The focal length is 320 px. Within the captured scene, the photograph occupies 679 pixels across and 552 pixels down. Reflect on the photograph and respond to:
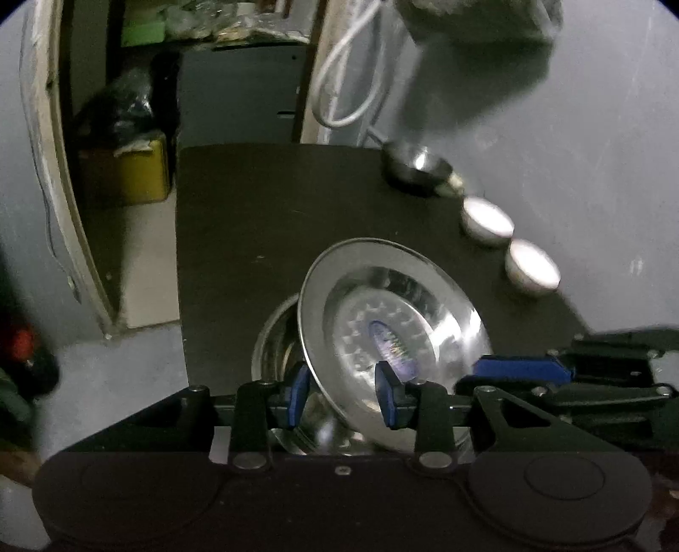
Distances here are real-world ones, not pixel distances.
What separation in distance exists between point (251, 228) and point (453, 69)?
51.0 cm

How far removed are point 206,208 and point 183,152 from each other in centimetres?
19.1

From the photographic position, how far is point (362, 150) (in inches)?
23.00

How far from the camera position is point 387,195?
464mm

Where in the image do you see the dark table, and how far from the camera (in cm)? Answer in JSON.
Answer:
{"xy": [238, 221], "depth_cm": 34.0}

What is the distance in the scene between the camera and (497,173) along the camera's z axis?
0.477m

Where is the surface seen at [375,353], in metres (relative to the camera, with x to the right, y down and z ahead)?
(0.020, 0.041, 0.199)

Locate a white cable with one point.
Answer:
[327, 66]

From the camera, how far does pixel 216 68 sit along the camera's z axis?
0.812 metres

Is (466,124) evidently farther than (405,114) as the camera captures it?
No

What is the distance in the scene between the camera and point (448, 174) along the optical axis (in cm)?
48.0

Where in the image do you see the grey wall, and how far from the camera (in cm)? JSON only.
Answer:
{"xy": [594, 128], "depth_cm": 29.4}

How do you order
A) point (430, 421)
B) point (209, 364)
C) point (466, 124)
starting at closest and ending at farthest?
point (430, 421) → point (209, 364) → point (466, 124)

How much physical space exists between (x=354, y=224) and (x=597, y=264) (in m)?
0.352

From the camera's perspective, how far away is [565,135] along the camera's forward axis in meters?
0.342

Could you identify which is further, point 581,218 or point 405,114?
point 405,114

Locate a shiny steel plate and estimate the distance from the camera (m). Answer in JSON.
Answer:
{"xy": [395, 323], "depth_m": 0.218}

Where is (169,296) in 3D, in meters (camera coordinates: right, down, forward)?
(-0.697, 0.030, 1.125)

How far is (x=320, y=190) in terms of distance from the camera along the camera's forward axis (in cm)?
43.0

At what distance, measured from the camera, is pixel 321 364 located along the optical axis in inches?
6.16

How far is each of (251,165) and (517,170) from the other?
16.74 inches
